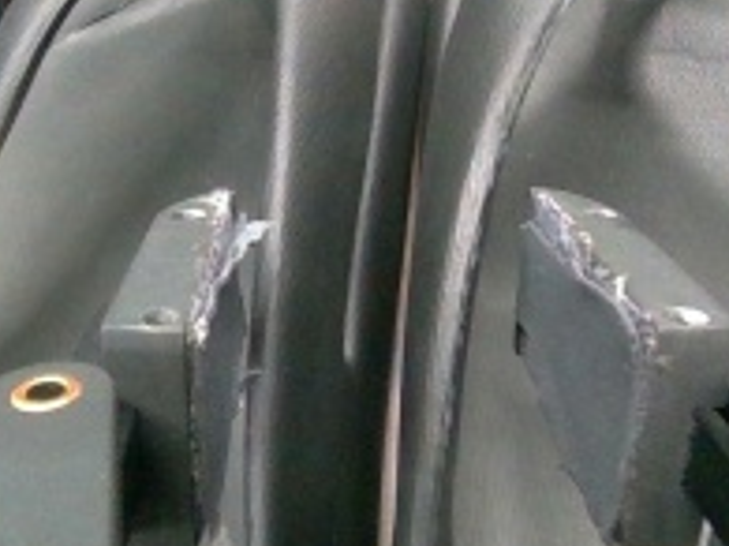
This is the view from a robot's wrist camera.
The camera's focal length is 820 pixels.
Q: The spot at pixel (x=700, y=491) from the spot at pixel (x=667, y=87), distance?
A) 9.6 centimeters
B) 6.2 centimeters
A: A)
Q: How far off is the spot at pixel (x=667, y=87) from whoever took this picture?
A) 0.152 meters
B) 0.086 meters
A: A)
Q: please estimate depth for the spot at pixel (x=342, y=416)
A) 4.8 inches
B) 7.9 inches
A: A)
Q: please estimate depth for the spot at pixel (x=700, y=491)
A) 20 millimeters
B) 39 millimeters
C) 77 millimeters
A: C)
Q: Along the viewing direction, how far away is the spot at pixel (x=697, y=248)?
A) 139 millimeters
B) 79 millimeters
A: A)
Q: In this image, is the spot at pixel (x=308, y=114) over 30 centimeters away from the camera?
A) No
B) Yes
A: A)
